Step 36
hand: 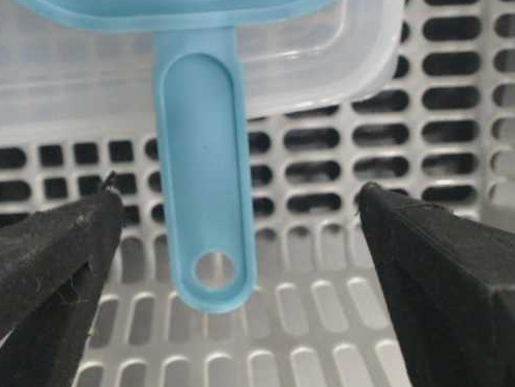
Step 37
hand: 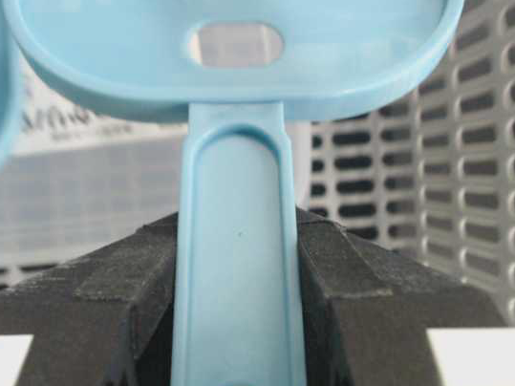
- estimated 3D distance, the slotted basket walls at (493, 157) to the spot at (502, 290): 6.1 cm
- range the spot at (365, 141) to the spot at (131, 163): 15.3 cm
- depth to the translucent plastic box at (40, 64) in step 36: 18.4 cm
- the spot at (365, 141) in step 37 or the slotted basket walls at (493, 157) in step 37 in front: The slotted basket walls at (493, 157) in step 37
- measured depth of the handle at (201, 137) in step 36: 18.4 cm
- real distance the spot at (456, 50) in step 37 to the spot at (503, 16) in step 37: 3.4 cm
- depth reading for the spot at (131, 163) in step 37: 27.5 cm
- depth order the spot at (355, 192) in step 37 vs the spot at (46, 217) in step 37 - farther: The spot at (355, 192) in step 37
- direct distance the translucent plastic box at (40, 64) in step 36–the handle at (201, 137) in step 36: 5.0 cm
